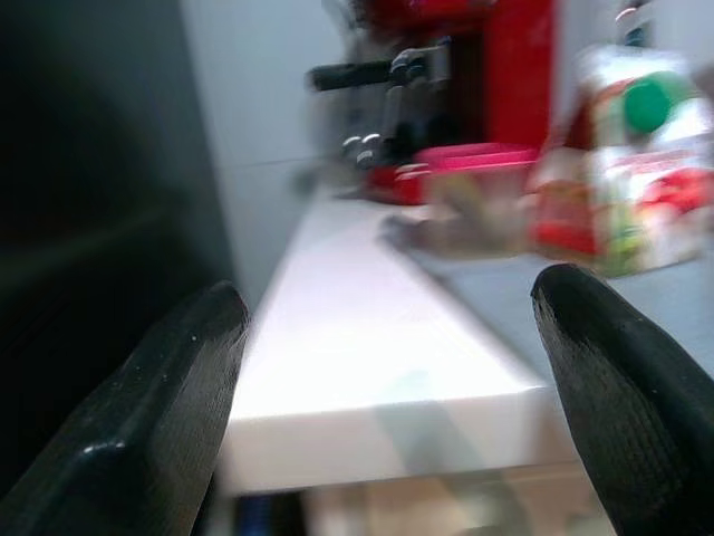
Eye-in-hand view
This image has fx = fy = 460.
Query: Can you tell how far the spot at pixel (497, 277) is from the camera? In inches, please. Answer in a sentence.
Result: It's 10.3in away.
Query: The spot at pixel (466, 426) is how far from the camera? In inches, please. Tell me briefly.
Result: 6.9in or so.
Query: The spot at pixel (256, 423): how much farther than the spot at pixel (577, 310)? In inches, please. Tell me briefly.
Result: 3.5in farther.
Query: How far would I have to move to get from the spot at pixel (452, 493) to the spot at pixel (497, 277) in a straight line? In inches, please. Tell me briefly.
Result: Looks like 4.8in.
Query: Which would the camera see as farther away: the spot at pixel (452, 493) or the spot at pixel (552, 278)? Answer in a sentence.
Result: The spot at pixel (452, 493) is more distant.
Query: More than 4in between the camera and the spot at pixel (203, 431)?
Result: no
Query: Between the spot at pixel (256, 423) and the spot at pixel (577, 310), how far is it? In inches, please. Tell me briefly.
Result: About 5.1in, straight-line.
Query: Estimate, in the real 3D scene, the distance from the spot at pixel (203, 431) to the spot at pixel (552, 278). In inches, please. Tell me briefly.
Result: Close to 2.8in.
